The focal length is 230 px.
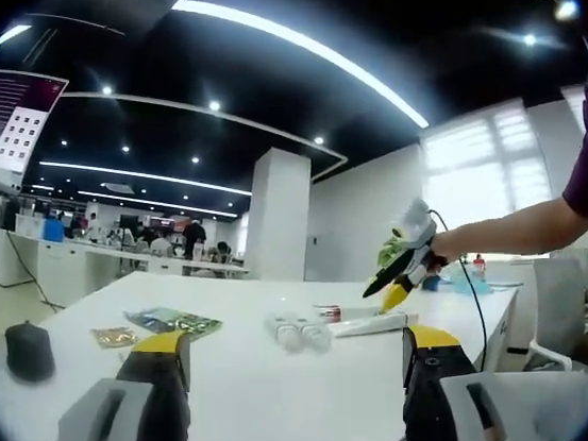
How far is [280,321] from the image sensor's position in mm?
313

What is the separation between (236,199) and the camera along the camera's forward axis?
199.10 inches

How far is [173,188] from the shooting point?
4.73 meters

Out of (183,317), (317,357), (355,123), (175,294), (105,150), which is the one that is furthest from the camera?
(105,150)

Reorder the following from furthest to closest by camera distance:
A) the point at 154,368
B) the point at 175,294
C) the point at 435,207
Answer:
the point at 435,207, the point at 175,294, the point at 154,368

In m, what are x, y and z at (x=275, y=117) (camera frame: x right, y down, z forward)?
(-0.228, -1.318, 2.662)

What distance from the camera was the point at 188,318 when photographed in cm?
33.1

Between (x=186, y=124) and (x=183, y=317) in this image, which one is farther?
(x=186, y=124)

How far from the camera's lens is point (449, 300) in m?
0.62

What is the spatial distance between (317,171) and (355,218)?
1153mm

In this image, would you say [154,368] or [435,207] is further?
[435,207]

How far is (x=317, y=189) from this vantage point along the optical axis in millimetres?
4279

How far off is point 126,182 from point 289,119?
13.844 ft

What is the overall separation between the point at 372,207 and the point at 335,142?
1059 mm

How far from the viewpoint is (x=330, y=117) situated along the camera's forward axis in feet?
8.45

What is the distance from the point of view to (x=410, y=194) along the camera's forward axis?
2.54 m

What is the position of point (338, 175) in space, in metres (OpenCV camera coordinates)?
(0.776, -0.777, 3.817)

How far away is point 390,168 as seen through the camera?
2.88 metres

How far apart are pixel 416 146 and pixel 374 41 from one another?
5.037 feet

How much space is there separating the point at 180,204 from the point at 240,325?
5489 mm

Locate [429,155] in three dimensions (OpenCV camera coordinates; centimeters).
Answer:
(168.4, -81.9, 236.6)

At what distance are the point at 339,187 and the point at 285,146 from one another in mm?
1157

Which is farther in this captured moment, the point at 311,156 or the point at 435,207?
the point at 311,156
